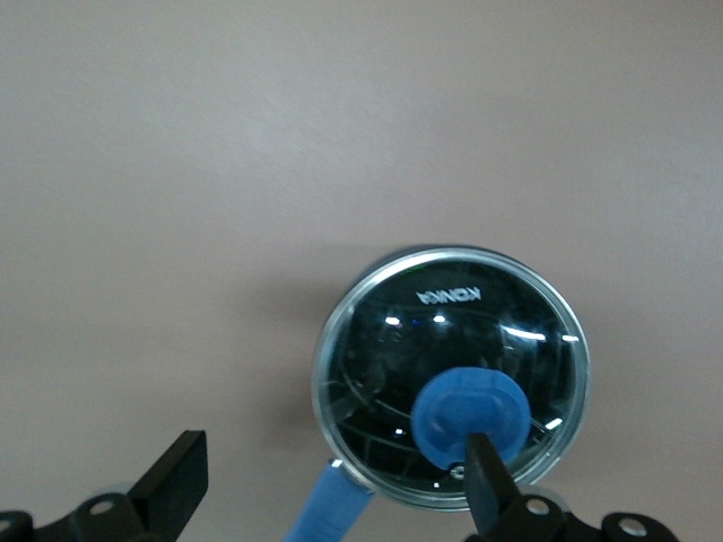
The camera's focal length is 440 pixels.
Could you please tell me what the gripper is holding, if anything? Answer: The gripper isn't holding anything, as its fingers are open with clear gaps between them and the pan's handle.
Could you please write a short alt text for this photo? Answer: A dark pan with a clear lid, a blue knob and a blue handle sits on a plain beige surface, with two black gripper fingers in front.
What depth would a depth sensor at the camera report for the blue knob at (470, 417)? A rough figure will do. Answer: ~227 mm.
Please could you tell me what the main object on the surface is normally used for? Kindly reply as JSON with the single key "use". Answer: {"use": "cooking food"}
